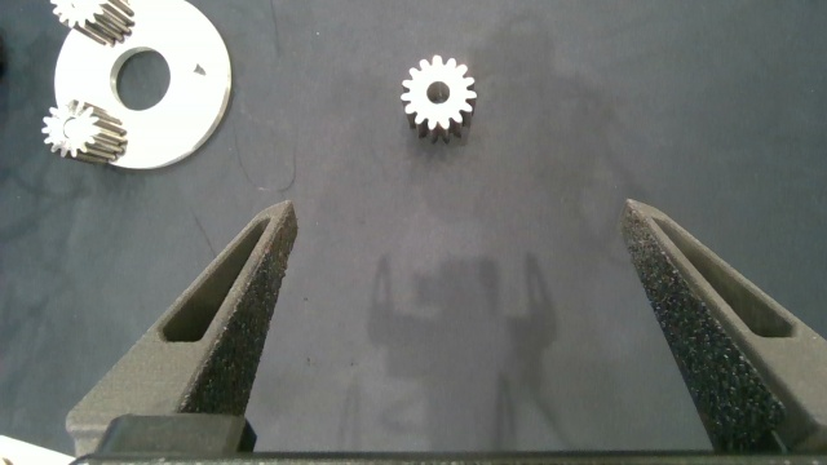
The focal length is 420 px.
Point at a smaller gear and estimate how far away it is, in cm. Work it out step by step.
Location: (441, 96)
Edges: (430, 136), (445, 62)
Size in the image = sqrt((445 - 430)^2 + (136 - 62)^2) = 76 px
True size: about 5.0 cm
Depth = focal length * true size / size in the image = 420 * 5.0 / 76 = 27.6 cm
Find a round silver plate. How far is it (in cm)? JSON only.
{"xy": [168, 128], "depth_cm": 31.9}
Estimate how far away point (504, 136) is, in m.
0.304
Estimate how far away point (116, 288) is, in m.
0.323
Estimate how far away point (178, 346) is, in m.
0.075
